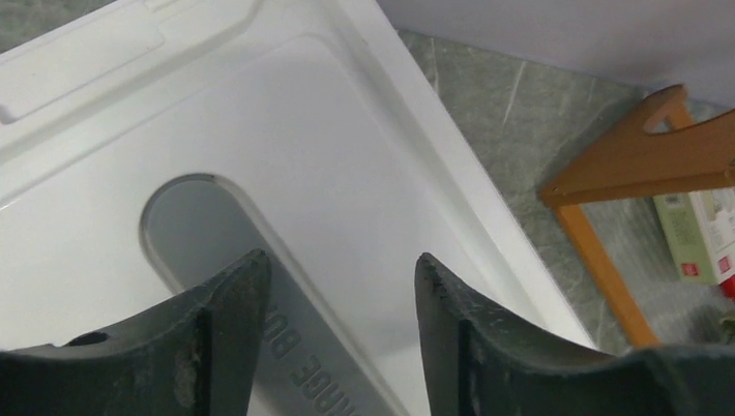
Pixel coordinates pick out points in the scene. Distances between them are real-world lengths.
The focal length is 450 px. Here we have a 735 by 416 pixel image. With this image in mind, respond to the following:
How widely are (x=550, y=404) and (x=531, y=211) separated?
35.5cm

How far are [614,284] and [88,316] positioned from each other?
38.4cm

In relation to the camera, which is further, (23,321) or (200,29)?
(200,29)

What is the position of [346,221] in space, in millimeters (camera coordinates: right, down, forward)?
(-8, 5, 161)

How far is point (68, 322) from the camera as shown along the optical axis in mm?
128

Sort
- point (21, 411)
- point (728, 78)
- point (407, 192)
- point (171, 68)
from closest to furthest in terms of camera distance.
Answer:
point (21, 411)
point (171, 68)
point (407, 192)
point (728, 78)

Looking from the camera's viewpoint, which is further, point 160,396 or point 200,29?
point 200,29

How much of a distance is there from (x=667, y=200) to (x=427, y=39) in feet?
0.834

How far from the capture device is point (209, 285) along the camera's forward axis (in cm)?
10.8

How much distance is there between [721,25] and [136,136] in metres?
0.409

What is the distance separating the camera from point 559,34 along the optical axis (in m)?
0.353

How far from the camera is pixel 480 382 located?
0.208ft

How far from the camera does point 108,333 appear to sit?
8.0 cm

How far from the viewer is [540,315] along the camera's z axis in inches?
7.29

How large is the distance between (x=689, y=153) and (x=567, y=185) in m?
0.090

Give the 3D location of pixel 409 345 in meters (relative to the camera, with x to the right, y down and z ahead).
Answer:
(0.015, 0.050, 0.165)

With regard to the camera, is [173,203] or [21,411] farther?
[173,203]

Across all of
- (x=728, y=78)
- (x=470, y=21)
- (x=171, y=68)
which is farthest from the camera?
(x=728, y=78)

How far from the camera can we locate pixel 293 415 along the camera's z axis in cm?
14.9

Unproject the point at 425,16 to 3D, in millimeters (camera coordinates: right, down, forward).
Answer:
(44, -144, 334)

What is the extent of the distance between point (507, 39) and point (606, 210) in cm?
17.9

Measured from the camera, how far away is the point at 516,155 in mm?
381

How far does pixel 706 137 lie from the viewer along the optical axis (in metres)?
0.285
